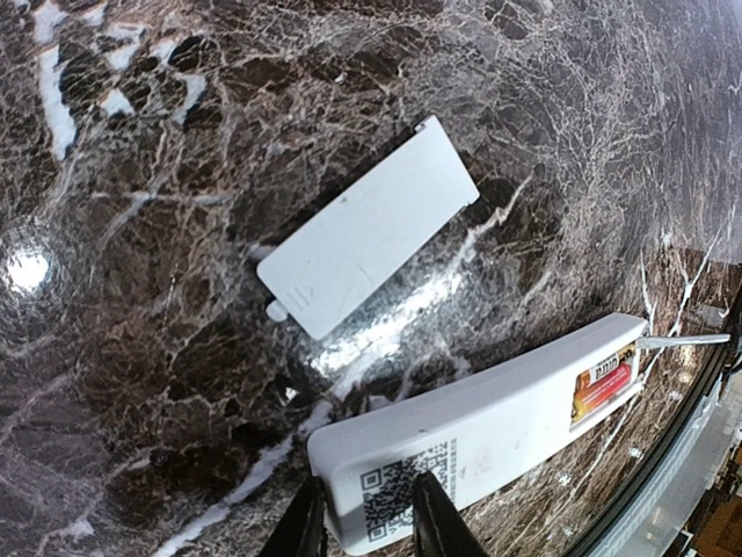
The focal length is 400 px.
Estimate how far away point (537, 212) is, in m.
0.12
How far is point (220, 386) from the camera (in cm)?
8.9
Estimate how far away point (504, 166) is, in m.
0.12
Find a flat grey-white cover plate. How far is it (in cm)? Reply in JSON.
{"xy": [368, 226], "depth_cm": 9.5}
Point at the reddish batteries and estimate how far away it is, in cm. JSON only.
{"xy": [601, 389], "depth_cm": 12.9}
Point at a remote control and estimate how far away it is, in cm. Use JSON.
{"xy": [488, 424], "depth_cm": 10.2}
